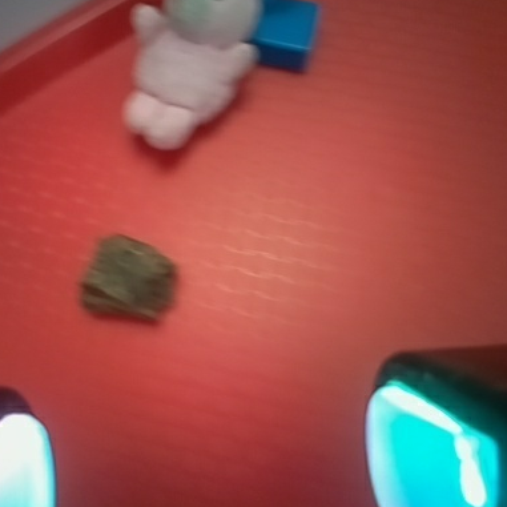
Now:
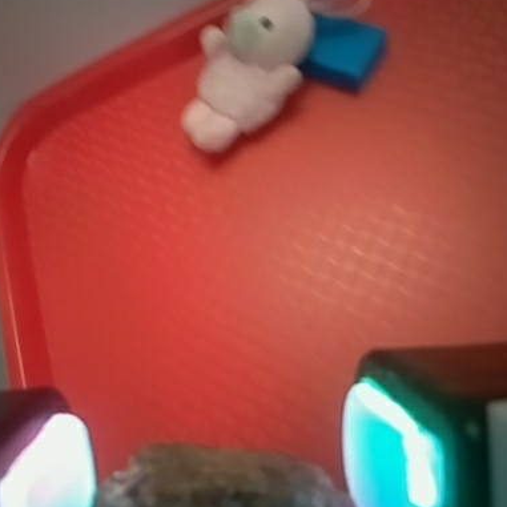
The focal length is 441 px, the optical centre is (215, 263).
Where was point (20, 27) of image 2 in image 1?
out of view
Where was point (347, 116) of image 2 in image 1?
[299, 95]
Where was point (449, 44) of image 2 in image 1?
[374, 16]
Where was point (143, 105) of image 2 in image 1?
[56, 111]
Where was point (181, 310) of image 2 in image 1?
[172, 342]
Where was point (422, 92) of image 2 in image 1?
[364, 64]
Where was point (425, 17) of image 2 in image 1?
out of view
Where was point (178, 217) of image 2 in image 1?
[138, 234]
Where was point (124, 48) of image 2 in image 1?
[18, 45]
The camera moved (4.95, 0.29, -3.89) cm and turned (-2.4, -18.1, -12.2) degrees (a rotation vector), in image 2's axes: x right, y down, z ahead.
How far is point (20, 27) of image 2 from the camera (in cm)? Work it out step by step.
In image 1: out of view, so can't triangulate
Depth ≈ 22.5 cm
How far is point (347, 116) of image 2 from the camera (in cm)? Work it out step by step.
In image 1: (299, 95)
Lens distortion: small
Corrected for the turn = (299, 95) rotated by (2.4, 18.1, 12.2) degrees = (504, 90)
Shift in x = 504 − 347 = 157 px
Pixels from centre = 504 − 215 = 289 px
Depth = (focal length × move right − pixels from centre × move ahead) ÷ shift = (441 × 4.95 − 289 × (-3.89)) ÷ 157 = (2182.95 − (-1124.21)) ÷ 157 = 3307.16 ÷ 157 = 21.1 cm
